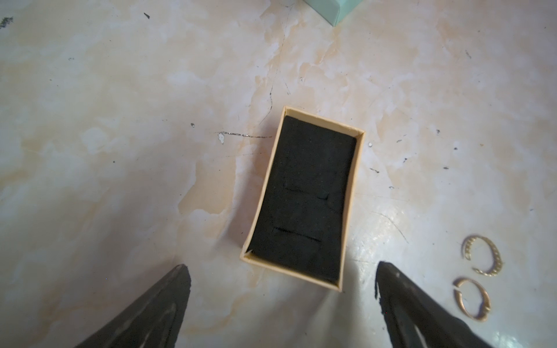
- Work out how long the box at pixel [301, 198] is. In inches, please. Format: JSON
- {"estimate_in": 3.0}
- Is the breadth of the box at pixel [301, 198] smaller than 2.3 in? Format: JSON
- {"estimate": true}
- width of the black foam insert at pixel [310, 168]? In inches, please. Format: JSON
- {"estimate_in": 1.5}
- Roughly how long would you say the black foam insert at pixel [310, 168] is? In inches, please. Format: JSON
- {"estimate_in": 2.7}
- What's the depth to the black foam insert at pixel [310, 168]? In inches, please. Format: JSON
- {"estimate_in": 4.0}
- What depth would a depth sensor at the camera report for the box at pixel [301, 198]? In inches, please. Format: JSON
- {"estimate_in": 3.8}
